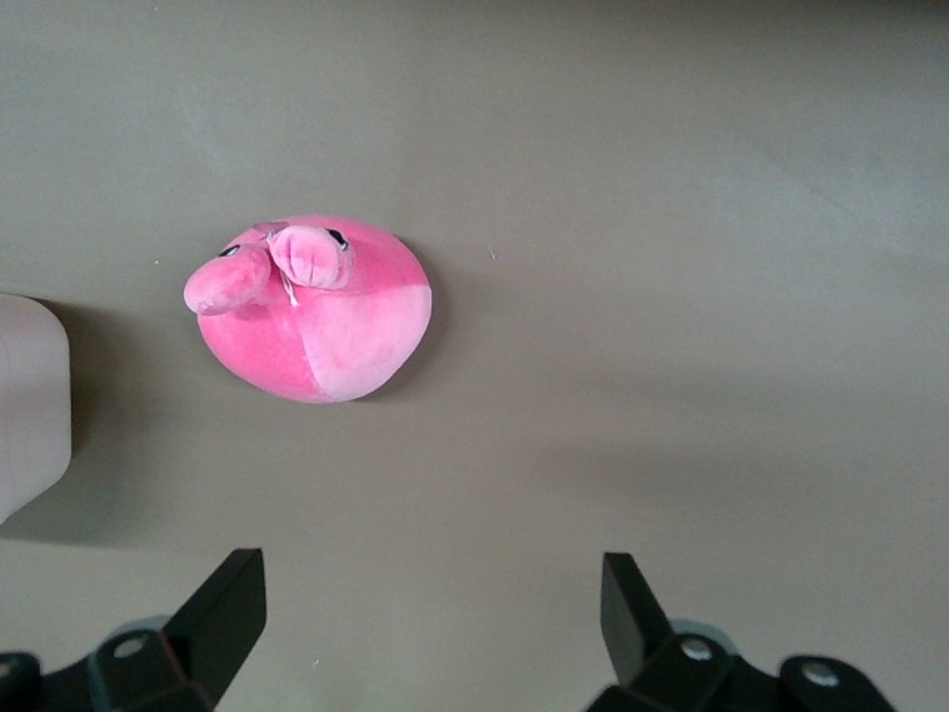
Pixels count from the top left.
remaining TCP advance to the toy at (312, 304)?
Roughly 25.4 centimeters.
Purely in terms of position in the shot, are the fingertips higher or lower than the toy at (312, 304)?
In the shot, the fingertips appear lower than the toy at (312, 304).
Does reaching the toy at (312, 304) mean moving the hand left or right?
Left, I think.
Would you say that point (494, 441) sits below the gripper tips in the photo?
No.
